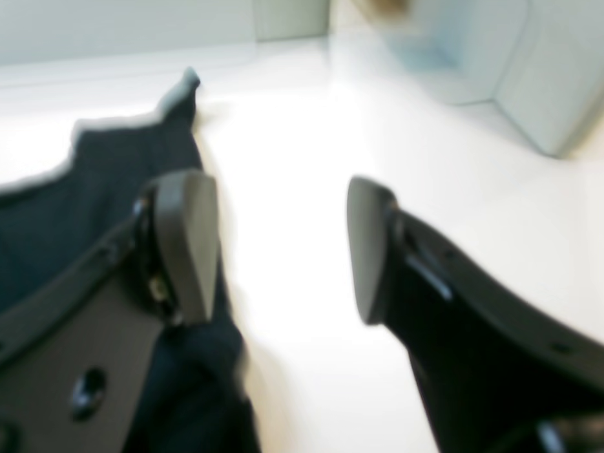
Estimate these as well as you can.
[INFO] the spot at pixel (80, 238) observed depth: 0.280 meters
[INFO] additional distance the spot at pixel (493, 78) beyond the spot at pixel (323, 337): 0.173 meters
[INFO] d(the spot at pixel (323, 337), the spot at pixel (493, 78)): 0.353 meters
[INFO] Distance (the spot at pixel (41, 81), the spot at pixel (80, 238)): 0.312 meters
